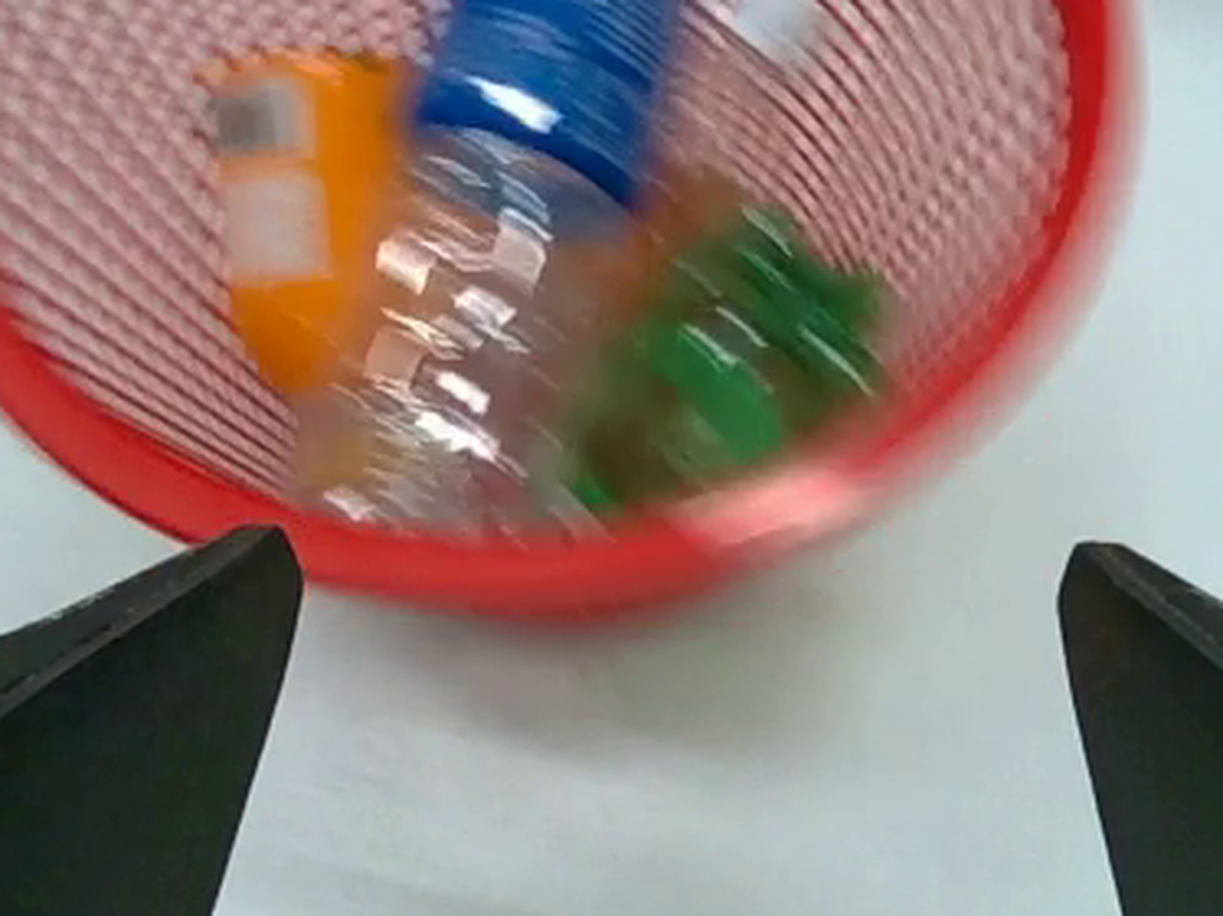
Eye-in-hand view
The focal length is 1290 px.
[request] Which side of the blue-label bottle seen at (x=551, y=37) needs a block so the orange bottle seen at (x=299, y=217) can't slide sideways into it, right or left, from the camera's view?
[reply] left
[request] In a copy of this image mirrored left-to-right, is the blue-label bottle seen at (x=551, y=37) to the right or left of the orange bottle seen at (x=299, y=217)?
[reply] left
